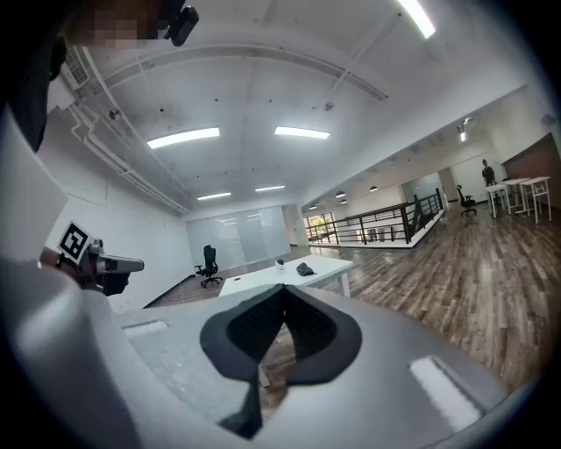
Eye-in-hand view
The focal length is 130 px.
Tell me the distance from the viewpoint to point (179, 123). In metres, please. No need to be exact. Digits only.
1.8
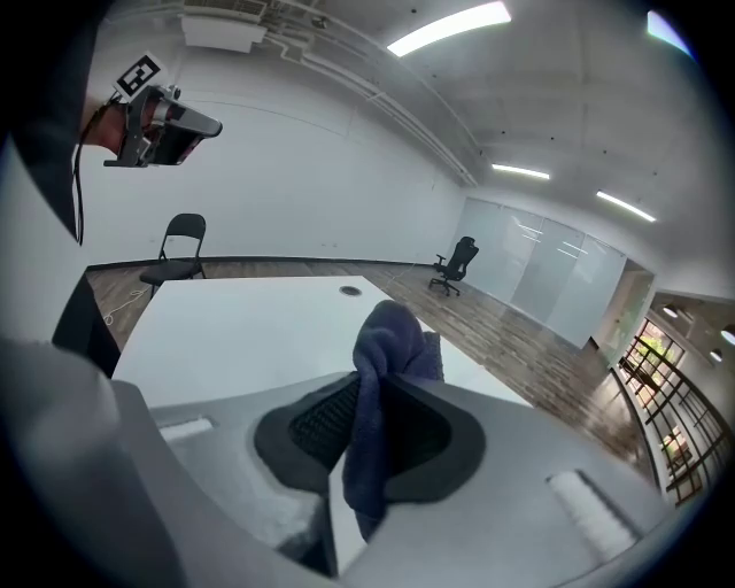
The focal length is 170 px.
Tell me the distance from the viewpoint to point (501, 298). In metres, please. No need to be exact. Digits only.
3.5
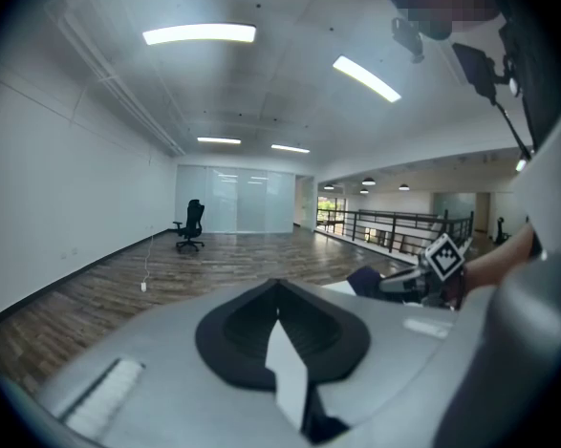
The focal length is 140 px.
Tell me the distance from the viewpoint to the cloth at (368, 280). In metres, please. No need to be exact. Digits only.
0.3
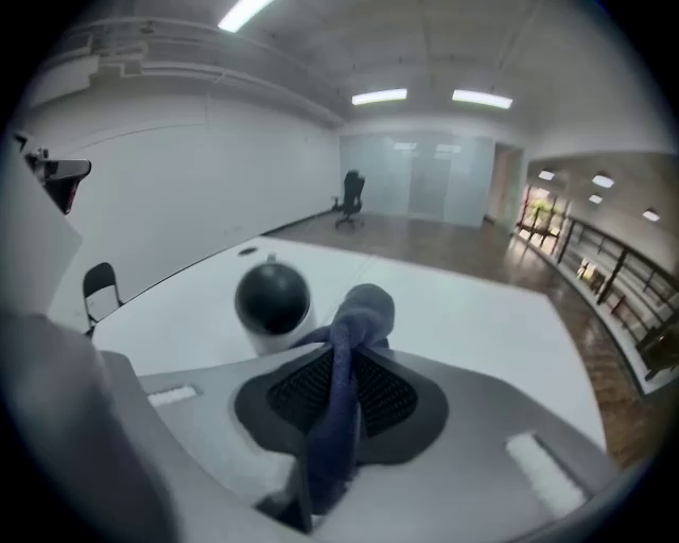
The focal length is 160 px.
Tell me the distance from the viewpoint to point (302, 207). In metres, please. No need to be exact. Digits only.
3.6
